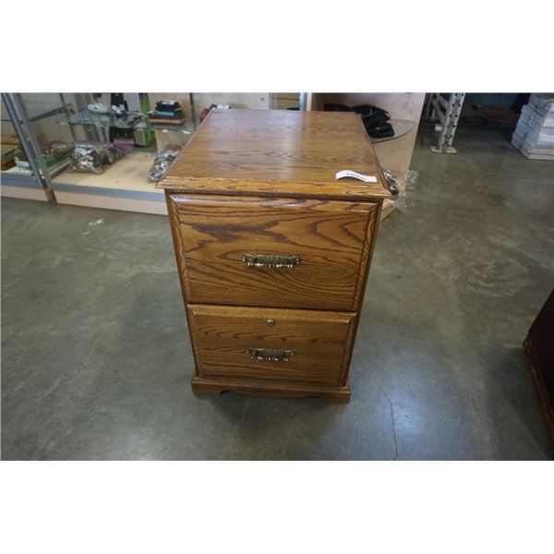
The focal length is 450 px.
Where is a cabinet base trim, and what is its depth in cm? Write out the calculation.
Pixel: (271, 389)
Endpoints: (192, 383), (349, 394)
Span in the image = sqrt((349 - 192)**2 + (394 - 383)**2) = 157 px
Actual span ~ 48.3 cm
Depth = focal length * actual span / span in the image = 450 * 48.3 / 157 = 138.4 cm
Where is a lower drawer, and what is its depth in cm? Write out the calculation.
Pixel: (272, 343)
Endpoints: (191, 338), (350, 349)
Span in the image = sqrt((350 - 191)**2 + (349 - 338)**2) = 159 px
Actual span ~ 44.0 cm
Depth = focal length * actual span / span in the image = 450 * 44.0 / 159 = 124.5 cm
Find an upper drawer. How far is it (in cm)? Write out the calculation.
Pixel: (271, 249)
Endpoints: (175, 244), (367, 257)
Span in the image = sqrt((367 - 175)**2 + (257 - 244)**2) = 192 px
Actual span ~ 44.6 cm
Depth = focal length * actual span / span in the image = 450 * 44.6 / 192 = 104.5 cm
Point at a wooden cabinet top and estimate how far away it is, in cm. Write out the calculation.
Pixel: (277, 155)
Endpoints: (179, 155), (375, 155)
Span in the image = 375 - 179 = 196 px
Actual span ~ 47.4 cm
Depth = focal length * actual span / span in the image = 450 * 47.4 / 196 = 108.8 cm
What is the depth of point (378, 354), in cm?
160.5
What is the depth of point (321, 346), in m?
1.24
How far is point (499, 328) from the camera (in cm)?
172.5
